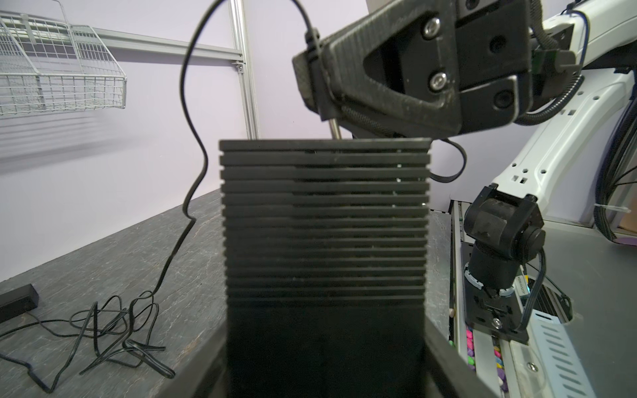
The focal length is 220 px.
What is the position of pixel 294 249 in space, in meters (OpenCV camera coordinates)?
(-0.008, 0.015, 0.067)

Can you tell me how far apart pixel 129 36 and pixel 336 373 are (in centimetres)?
72.4

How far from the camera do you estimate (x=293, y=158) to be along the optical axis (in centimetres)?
6.5

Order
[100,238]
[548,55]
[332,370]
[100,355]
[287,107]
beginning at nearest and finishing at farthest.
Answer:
1. [332,370]
2. [548,55]
3. [100,355]
4. [100,238]
5. [287,107]

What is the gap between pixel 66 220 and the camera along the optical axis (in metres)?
0.479

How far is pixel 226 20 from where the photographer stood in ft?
2.387

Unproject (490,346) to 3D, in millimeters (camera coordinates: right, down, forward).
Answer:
(214, 179, 284)

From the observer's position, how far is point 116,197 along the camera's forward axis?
54.9cm

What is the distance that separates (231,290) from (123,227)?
2.274 feet

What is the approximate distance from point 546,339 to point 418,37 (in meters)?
0.395

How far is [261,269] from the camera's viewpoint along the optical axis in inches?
2.64

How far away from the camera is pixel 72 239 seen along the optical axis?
1.603ft

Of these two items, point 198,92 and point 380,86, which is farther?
point 198,92

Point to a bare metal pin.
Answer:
(336, 129)

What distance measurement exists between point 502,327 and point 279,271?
1.210 feet

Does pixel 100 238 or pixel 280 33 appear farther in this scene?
pixel 280 33

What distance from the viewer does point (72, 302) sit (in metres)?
0.356

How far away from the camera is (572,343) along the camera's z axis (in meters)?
0.286
